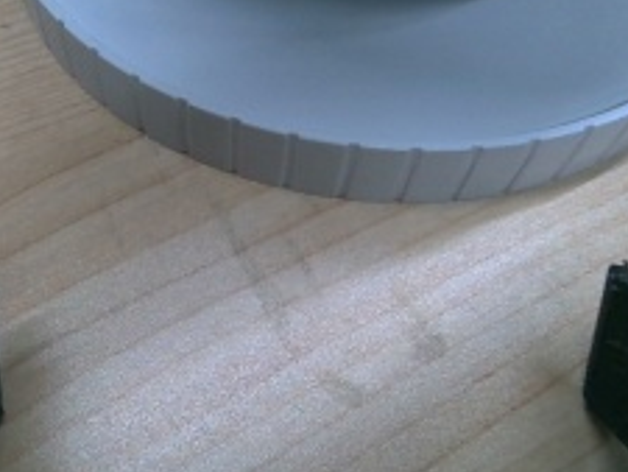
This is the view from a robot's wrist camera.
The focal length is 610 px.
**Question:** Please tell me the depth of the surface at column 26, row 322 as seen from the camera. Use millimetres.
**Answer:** Around 120 mm.

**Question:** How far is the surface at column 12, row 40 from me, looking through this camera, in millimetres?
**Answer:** Somewhere near 155 mm.

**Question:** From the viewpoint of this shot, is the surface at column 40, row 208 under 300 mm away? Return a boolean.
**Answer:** true

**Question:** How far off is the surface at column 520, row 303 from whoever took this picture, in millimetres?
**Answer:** Depth: 139 mm.

